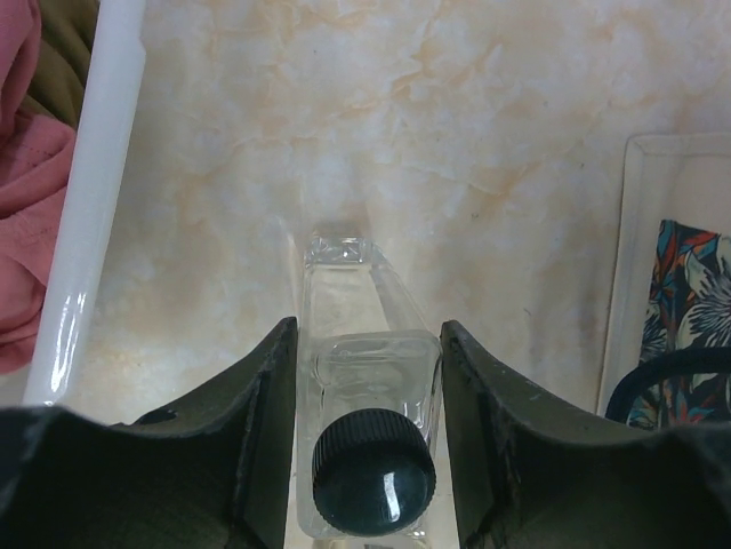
Q1. What is the depth value of the spot at <195, 451>?
a. 2.9 centimetres
b. 5.7 centimetres
c. 1.4 centimetres
d. 11.5 centimetres
A1. b

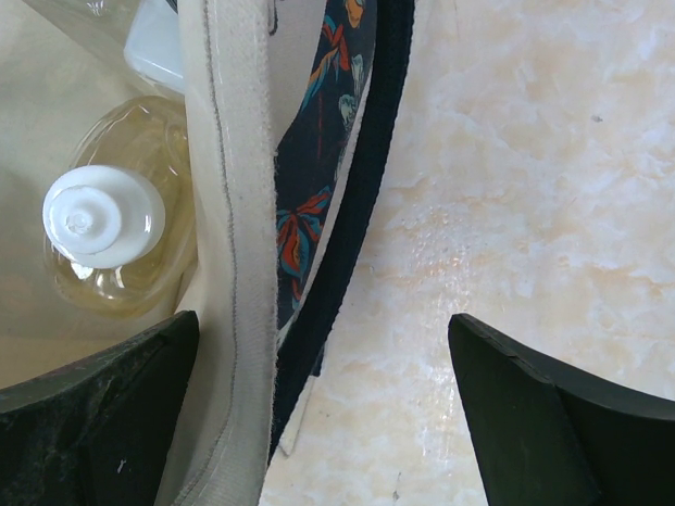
Q2. What is the depth value of the spot at <627, 359>?
a. 28.4 centimetres
b. 17.4 centimetres
c. 46.2 centimetres
A2. a

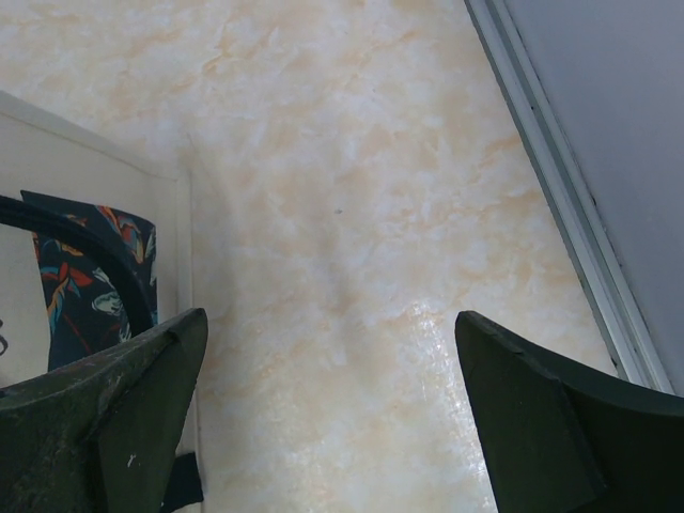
Q3. What is the depth value of the spot at <66, 87>?
a. 104.0 centimetres
b. 37.9 centimetres
c. 22.8 centimetres
d. 62.7 centimetres
A3. b

